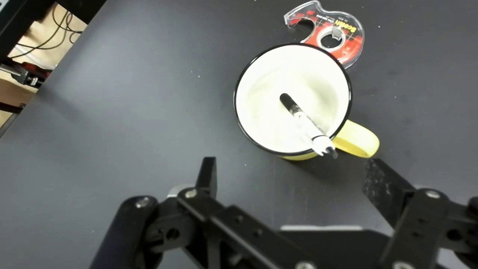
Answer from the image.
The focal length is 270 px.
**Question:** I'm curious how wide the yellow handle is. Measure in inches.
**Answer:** 1.0

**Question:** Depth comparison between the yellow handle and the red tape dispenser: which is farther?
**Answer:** red tape dispenser

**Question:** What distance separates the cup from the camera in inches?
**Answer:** 9.2

